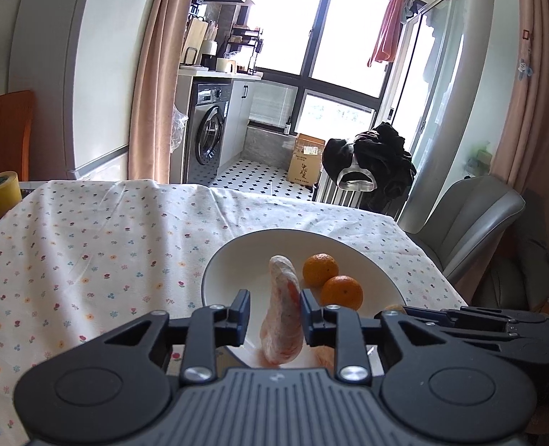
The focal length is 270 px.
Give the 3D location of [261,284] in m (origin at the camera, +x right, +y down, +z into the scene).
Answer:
(-0.014, 0.064, 0.277)

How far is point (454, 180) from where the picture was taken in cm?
109.8

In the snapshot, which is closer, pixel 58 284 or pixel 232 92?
pixel 58 284

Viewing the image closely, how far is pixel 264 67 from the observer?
2473mm

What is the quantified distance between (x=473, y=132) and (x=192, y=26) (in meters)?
1.612

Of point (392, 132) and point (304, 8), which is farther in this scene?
point (304, 8)

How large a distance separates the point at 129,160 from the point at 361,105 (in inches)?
89.43

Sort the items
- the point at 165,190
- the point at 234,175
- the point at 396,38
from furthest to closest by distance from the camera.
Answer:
the point at 234,175 → the point at 396,38 → the point at 165,190

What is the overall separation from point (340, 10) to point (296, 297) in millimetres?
2916

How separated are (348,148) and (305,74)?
169.5cm

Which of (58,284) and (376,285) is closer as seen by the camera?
(58,284)

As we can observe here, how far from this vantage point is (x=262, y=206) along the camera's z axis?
0.447 metres

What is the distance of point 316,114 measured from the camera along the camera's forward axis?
8.668 feet

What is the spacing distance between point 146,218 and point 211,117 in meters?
1.565

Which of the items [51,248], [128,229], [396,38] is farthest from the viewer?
[396,38]

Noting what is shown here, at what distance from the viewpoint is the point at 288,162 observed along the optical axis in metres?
2.779

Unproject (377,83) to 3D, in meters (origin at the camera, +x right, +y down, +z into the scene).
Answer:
(1.032, -1.414, 2.275)

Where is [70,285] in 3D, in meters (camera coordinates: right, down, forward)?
(-0.208, 0.062, 0.207)

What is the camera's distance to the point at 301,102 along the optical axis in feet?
8.444

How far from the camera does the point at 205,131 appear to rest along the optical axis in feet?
5.579

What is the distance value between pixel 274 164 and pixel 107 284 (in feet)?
8.837

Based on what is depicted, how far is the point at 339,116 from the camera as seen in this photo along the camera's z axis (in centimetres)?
260.0

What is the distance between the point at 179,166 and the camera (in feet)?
5.043
